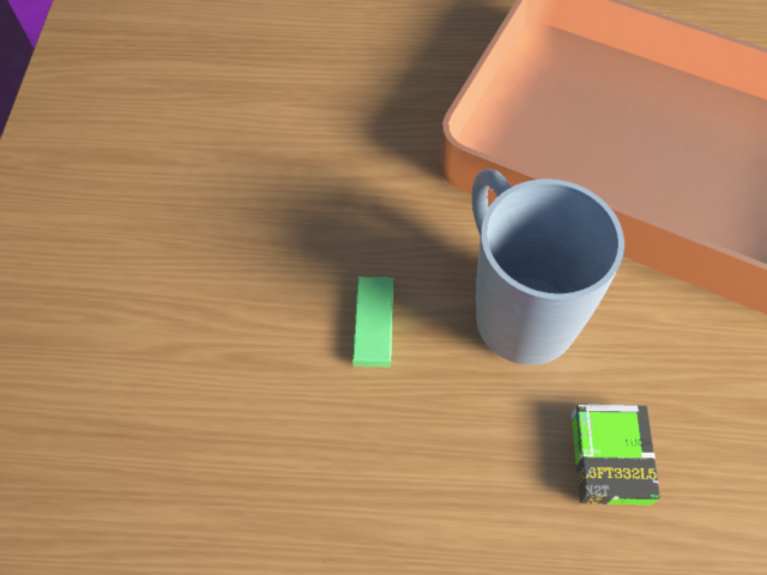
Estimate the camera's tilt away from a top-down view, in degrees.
29°
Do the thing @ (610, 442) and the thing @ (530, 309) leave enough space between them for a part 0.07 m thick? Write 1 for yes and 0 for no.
0
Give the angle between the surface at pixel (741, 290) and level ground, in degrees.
90°
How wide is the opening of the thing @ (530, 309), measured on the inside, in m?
0.07 m
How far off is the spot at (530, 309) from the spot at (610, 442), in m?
0.10 m
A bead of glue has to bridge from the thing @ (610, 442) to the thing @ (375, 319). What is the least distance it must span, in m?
0.11 m
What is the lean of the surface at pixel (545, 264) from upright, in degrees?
5°
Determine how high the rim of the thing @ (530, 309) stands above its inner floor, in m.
0.10 m
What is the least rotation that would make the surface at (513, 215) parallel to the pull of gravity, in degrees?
2°
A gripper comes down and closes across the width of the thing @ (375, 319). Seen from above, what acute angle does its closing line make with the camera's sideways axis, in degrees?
4°
